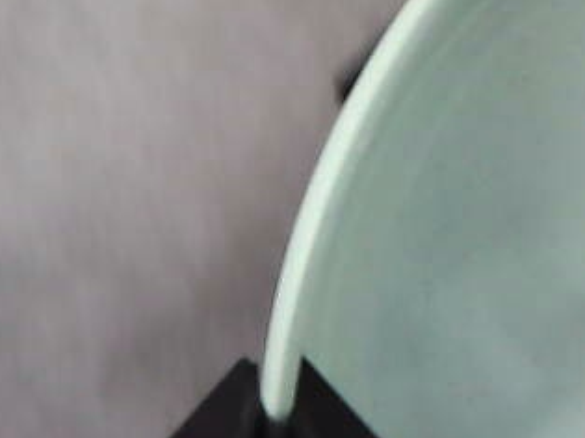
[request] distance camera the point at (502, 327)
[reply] around 5.8 inches
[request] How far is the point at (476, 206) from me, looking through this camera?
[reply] around 5.5 inches
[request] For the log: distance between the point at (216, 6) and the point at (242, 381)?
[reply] around 20.1 inches
